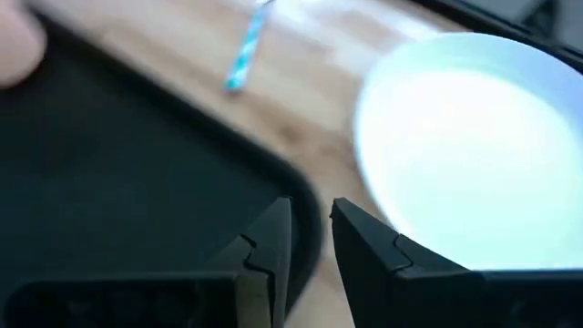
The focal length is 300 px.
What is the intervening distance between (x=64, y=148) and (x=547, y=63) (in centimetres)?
50.4

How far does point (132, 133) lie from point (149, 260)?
0.415 ft

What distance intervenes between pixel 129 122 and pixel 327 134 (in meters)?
0.200

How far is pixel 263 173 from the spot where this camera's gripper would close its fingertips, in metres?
0.167

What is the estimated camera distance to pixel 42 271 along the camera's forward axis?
241 mm

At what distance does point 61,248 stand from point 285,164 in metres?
0.205

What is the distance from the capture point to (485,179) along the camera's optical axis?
27.6 cm

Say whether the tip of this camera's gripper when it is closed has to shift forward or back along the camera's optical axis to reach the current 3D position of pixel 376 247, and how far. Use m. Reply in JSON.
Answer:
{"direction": "back", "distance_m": 0.040}

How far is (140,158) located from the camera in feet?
0.930

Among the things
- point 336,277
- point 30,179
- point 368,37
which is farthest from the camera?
point 368,37

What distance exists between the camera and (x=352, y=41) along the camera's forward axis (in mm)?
343

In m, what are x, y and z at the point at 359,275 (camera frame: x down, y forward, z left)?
(0.030, 0.079, -0.019)

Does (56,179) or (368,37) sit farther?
(368,37)

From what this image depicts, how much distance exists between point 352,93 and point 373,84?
25mm

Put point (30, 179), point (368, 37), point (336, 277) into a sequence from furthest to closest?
point (368, 37), point (30, 179), point (336, 277)

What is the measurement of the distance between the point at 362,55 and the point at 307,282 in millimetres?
250

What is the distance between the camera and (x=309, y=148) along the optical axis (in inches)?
11.40

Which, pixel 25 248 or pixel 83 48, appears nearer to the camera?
pixel 25 248

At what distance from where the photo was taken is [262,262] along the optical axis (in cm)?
6.1

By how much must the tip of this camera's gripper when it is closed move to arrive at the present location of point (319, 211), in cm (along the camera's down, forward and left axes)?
(2.2, 13.9, -1.4)

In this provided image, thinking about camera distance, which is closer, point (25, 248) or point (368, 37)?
point (25, 248)

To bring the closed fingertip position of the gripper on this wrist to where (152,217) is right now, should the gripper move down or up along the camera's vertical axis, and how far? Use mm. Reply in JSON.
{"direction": "down", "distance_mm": 30}

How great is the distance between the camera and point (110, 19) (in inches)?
14.06

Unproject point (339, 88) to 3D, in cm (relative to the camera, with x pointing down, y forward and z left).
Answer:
(-7.9, 31.7, -5.3)

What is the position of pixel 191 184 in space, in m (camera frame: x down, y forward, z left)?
(0.020, 0.272, 0.090)

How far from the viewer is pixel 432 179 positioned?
27.6 cm

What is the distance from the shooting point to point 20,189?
27.1 cm
